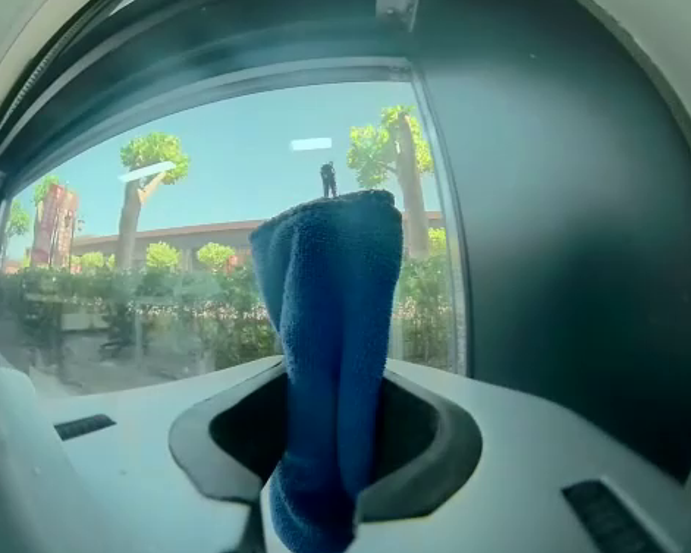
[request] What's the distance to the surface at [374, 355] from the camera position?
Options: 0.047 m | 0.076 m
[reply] 0.076 m
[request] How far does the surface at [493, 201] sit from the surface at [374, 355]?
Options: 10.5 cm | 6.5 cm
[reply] 10.5 cm
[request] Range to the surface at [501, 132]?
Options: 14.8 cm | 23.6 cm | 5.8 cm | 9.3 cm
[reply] 9.3 cm
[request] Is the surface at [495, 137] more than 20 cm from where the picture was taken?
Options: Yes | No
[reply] No
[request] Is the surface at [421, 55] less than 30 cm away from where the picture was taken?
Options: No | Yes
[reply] Yes
